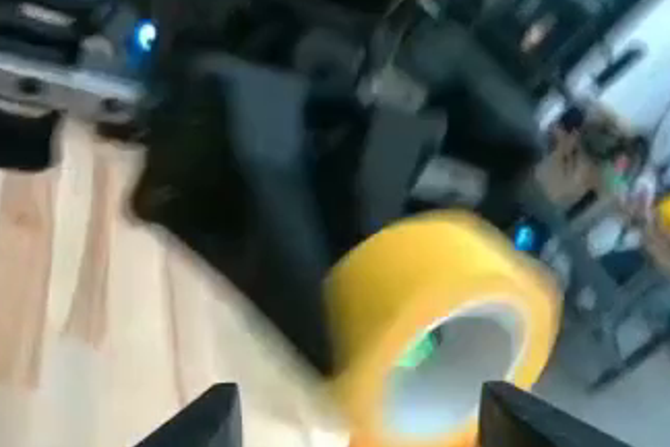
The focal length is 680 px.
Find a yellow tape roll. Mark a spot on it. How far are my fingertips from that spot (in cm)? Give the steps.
Where the fingertips would meet: pixel (378, 420), depth ≈ 10.9 cm
Yellow tape roll: pixel (443, 305), depth ≈ 14.9 cm
Ahead = object depth - fingertip depth = 14.9 - 10.9 = 4.0 cm
Right of the fingertips ≈ 1.8 cm
Down from the fingertips ≈ -1.9 cm
Distance = √(ahead² + right² + down²) = √(4.0² + 1.8² + (-1.9)²) = 4.8 cm
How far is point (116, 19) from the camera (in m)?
0.166
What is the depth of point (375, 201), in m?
0.189
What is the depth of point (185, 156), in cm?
17.3
